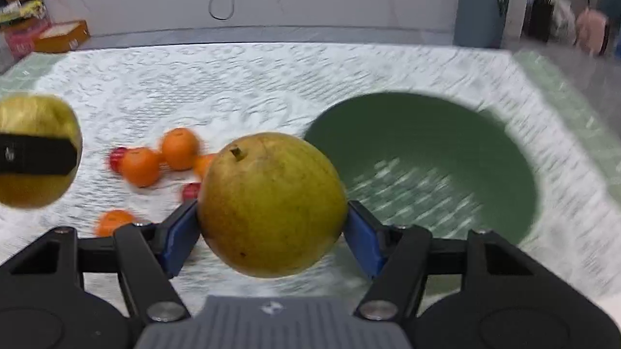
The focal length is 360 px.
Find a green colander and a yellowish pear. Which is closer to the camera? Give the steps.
Green colander: pixel (448, 134), depth ≈ 32.6 cm
Yellowish pear: pixel (273, 207), depth ≈ 11.2 cm
Depths: 11.2 < 32.6
Answer: yellowish pear
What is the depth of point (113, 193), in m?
0.365
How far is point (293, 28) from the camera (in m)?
1.799
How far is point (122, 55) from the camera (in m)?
0.672
